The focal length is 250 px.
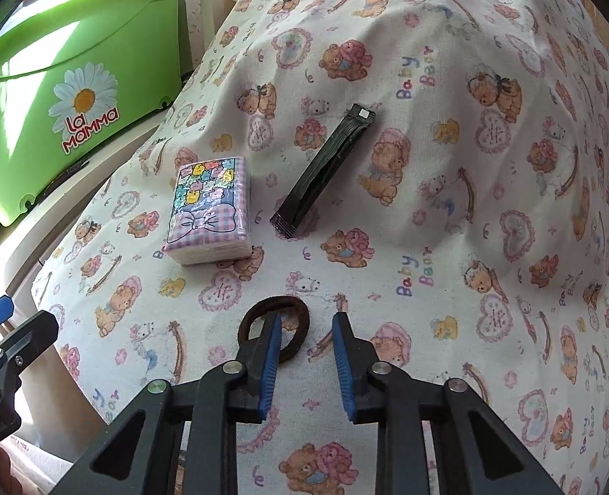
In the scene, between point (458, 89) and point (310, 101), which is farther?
point (310, 101)

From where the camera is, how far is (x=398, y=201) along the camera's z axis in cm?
15.4

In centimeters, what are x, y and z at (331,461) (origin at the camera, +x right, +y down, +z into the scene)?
(1.2, 9.6, 8.3)

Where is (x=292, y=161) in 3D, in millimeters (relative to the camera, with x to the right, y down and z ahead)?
(-9, -63, 179)

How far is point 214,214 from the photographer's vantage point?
0.471 feet

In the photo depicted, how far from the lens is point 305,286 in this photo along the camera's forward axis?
148 millimetres

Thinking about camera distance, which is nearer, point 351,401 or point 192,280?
point 351,401

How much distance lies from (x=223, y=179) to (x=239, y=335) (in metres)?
0.099

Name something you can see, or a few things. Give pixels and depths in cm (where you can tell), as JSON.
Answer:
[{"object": "tissue pack", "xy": [208, 211], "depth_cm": 14.5}, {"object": "hair tie", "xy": [274, 301]}]

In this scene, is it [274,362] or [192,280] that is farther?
[192,280]

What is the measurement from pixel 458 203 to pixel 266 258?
0.133m

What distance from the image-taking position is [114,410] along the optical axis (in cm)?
8.8

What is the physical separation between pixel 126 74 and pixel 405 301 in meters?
0.452

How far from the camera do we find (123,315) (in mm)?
130

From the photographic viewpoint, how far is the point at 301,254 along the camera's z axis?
16.5 cm

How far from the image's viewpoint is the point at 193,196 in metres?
0.151

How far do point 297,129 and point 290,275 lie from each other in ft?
0.339

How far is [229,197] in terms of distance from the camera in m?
0.150
